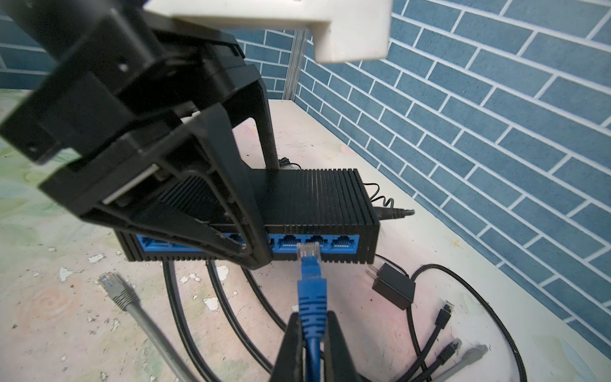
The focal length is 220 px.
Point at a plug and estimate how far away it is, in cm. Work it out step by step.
Pixel: (393, 284)
Edges: (382, 295), (399, 272)
Span in the image = sqrt((399 - 382)^2 + (295 - 272)^2) = 29 px
True span ≈ 4.0 cm
Depth = focal length * true span / span in the image = 220 * 4.0 / 29 = 30.3 cm
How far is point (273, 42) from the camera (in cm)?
67.7
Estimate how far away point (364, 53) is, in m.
0.088
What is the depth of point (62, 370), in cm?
16.8
